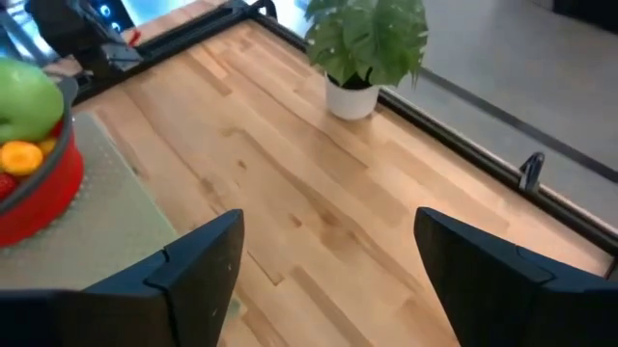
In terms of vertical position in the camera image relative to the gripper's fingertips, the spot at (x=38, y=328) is further down.
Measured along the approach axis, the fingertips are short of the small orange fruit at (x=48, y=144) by 19 cm.
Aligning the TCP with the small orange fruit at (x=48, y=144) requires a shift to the left.
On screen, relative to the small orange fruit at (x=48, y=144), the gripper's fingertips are lower.
